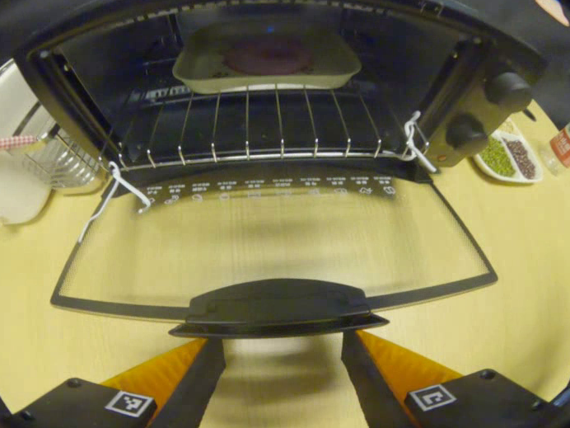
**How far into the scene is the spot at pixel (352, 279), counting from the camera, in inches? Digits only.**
7.8

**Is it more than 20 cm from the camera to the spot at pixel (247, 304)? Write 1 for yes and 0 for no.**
0

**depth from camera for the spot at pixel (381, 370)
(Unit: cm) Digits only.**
9.0

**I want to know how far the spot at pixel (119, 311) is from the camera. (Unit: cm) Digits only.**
17.3

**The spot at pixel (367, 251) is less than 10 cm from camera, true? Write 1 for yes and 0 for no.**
0

